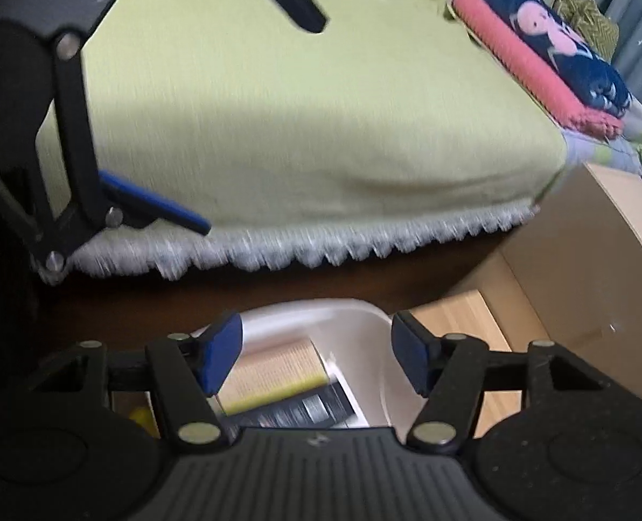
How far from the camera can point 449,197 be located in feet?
2.224

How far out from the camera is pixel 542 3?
0.790 m

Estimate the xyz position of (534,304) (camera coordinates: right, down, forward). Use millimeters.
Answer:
(311, 71, 526)

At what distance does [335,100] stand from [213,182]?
6.32 inches

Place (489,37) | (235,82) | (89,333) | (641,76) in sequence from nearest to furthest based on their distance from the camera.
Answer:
(235,82), (89,333), (489,37), (641,76)

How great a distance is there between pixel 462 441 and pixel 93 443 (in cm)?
6.0

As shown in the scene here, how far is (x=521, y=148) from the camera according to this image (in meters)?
0.628

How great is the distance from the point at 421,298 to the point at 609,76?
726 mm

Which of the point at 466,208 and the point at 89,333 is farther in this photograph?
the point at 466,208

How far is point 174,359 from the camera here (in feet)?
0.270

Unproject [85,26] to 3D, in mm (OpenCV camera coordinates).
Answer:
(-81, -77, 102)

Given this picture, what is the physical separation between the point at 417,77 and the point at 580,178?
0.267m

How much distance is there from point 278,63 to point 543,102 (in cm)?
71.0

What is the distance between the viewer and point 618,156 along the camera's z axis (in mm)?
980

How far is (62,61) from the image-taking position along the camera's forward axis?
101mm

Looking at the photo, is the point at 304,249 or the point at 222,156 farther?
the point at 304,249

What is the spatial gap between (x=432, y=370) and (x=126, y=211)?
129mm

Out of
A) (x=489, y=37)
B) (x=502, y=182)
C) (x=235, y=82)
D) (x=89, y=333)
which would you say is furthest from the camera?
(x=489, y=37)

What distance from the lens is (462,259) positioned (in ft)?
3.252

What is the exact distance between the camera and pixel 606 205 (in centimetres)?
42.0

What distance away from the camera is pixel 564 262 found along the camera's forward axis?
1.570ft

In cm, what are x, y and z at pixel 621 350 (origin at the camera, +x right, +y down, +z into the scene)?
(38.8, 12.8, 40.4)

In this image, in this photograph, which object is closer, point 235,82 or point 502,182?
point 235,82
